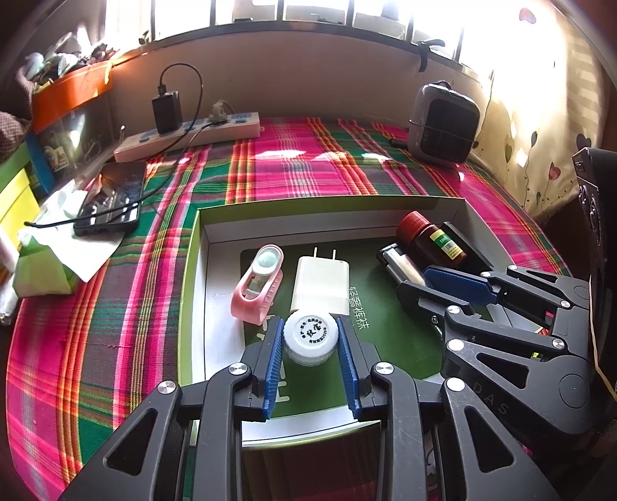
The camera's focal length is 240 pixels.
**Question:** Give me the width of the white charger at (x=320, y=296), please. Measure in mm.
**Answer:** Just about 31 mm.

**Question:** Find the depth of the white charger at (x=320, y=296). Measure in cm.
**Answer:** That's 13.0 cm.

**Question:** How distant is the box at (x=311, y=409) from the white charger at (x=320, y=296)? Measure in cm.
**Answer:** I'd say 6.3 cm.

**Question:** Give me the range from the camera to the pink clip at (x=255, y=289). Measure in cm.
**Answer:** Maybe 13.1 cm.

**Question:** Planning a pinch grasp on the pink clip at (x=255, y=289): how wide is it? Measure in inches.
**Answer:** Something like 0.8 in.

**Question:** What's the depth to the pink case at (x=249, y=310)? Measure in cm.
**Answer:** Close to 12.4 cm.

